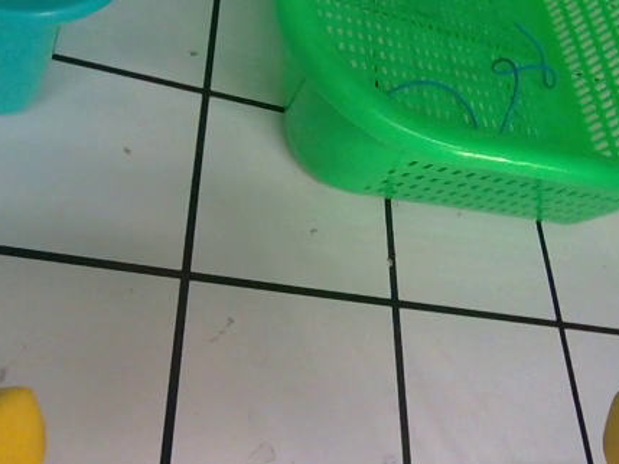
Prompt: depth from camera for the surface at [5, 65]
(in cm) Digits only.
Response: 19.8

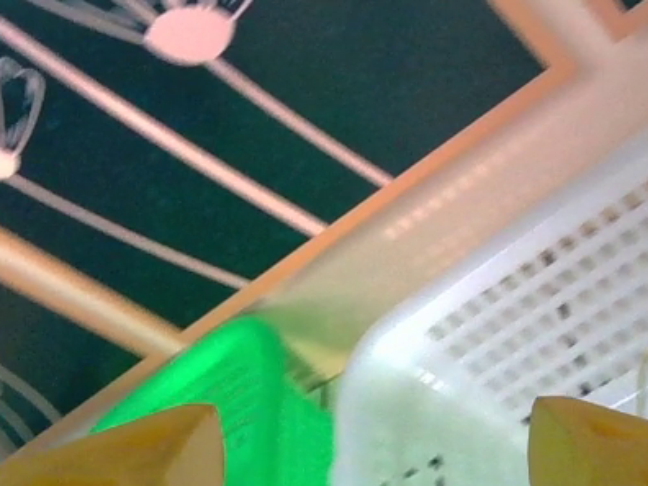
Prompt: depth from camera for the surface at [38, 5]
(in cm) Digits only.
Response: 30.4

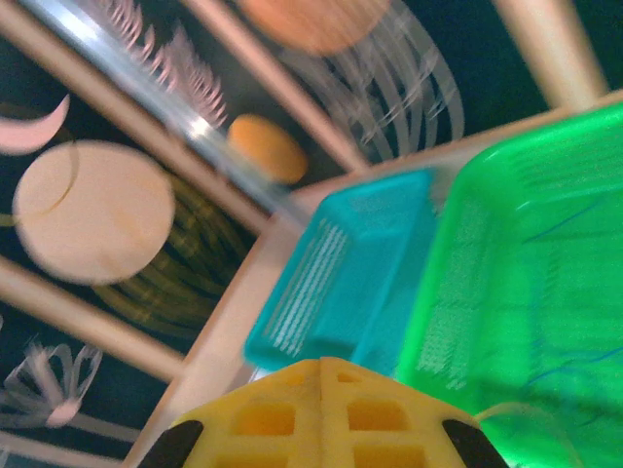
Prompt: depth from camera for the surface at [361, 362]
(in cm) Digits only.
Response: 44.4

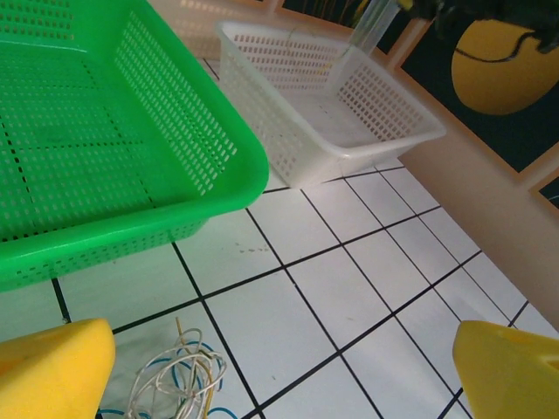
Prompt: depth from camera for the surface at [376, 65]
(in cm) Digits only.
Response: 63.7

